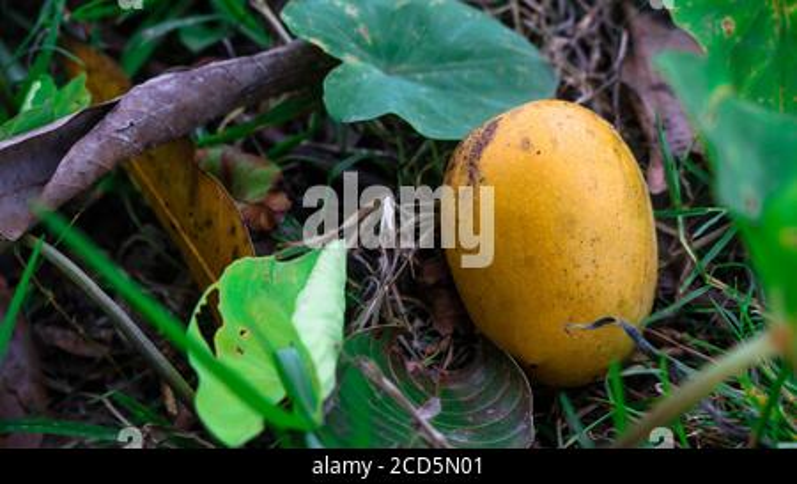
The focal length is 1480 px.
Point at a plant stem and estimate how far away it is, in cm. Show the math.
Location: (119, 320)
Opposite edges: (30, 236), (192, 405)
Size in pixels = √((192 - 30)² + (405 - 236)²) = 234 px
Physical size ≈ 8.1 cm
Depth = focal length × physical size / size in pixels = 1480 × 8.1 / 234 = 51.2 cm
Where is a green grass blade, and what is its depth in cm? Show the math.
Location: (165, 321)
Opposite edges: (38, 208), (307, 428)
Size in pixels = √((307 - 38)² + (428 - 208)²) = 348 px
Physical size ≈ 9.9 cm
Depth = focal length × physical size / size in pixels = 1480 × 9.9 / 348 = 42.1 cm
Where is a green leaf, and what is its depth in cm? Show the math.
Location: (457, 394)
Opposite edges: (333, 394), (532, 405)
Size in pixels = √((532 - 333)² + (405 - 394)²) = 199 px
Physical size ≈ 6.9 cm
Depth = focal length × physical size / size in pixels = 1480 × 6.9 / 199 = 51.3 cm
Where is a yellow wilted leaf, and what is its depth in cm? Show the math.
Location: (174, 185)
Opposite edges: (77, 43), (229, 263)
Size in pixels = √((229 - 77)² + (263 - 43)²) = 267 px
Physical size ≈ 10.3 cm
Depth = focal length × physical size / size in pixels = 1480 × 10.3 / 267 = 57.1 cm
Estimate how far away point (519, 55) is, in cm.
62.0
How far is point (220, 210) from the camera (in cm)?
55.5
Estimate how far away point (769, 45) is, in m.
0.545
